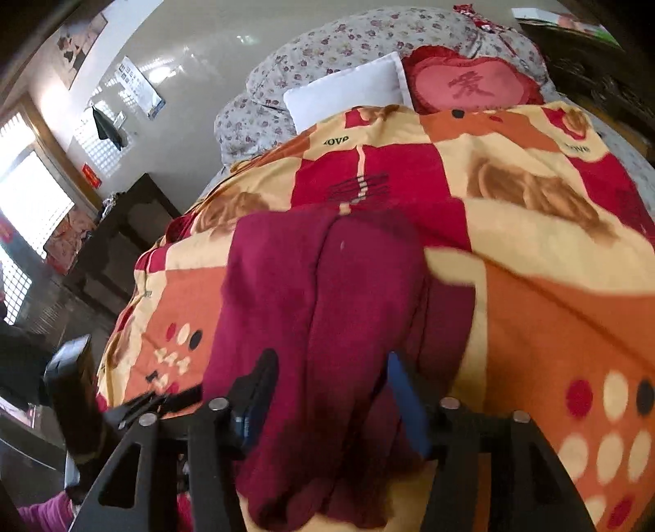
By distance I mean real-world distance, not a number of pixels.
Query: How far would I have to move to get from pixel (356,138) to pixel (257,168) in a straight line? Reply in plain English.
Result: Between pixel (356,138) and pixel (257,168), the distance is 8.2 inches.
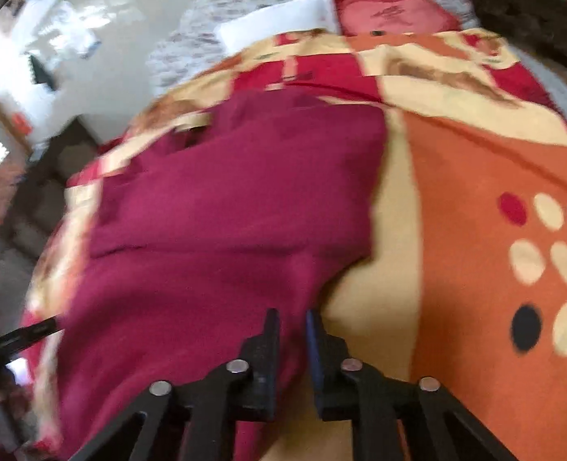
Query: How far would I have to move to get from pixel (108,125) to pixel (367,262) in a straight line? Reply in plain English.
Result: Between pixel (108,125) and pixel (367,262), the distance is 77.5 inches.
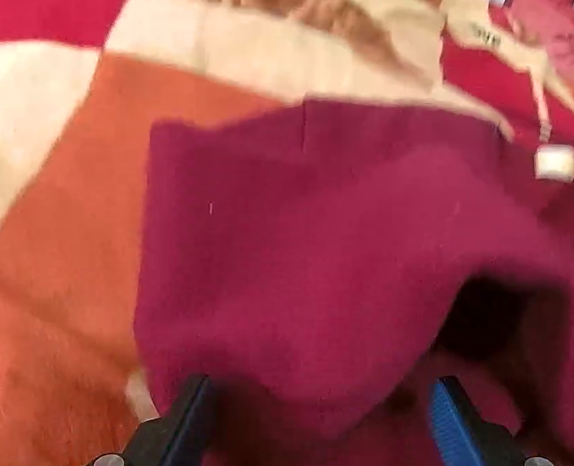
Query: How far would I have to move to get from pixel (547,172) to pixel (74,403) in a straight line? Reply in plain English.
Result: Between pixel (547,172) and pixel (74,403), the distance is 10.4 inches.
